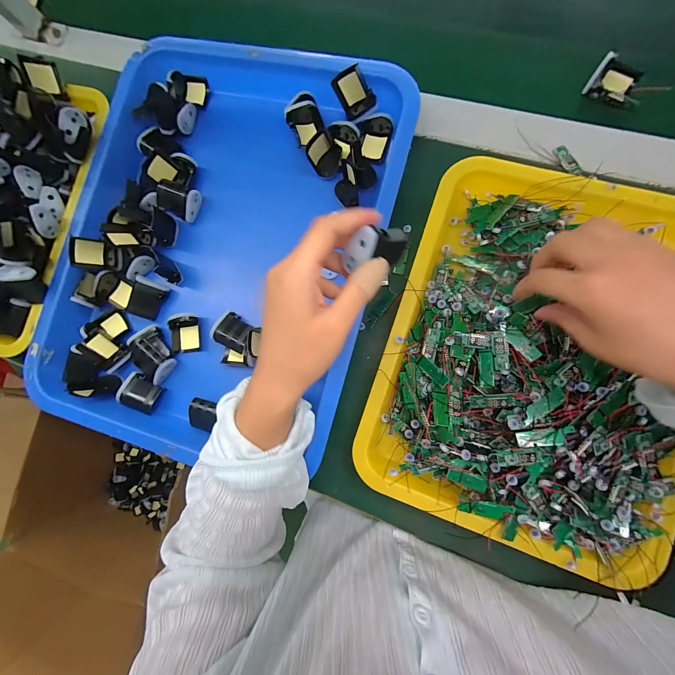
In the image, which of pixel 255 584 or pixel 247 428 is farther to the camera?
pixel 255 584

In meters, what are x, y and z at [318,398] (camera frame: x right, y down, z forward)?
(-0.017, 0.057, 0.278)

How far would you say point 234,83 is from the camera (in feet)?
1.179

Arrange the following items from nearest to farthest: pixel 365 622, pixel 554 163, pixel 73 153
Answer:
1. pixel 365 622
2. pixel 554 163
3. pixel 73 153

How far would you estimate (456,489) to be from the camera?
0.902 feet

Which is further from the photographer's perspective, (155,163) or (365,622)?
(155,163)

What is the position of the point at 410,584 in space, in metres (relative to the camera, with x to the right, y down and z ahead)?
(0.056, 0.189, 0.227)

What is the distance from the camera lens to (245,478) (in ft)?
0.663

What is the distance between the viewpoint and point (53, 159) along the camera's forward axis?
1.100ft

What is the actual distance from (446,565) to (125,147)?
554mm

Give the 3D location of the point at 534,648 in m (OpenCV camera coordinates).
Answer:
(0.126, 0.200, 0.192)

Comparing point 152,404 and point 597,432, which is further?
point 152,404

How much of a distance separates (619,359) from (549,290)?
56mm

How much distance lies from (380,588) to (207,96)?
53.9cm

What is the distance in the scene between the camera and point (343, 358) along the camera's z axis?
10.99 inches

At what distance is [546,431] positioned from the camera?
241 mm

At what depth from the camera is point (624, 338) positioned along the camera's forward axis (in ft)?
0.565

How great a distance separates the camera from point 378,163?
0.319 meters

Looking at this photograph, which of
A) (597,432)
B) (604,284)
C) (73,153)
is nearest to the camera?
(604,284)

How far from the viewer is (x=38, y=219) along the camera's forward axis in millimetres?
315

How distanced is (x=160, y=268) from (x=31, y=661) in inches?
31.30

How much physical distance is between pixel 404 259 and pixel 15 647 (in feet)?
3.125

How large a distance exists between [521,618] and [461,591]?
0.041m
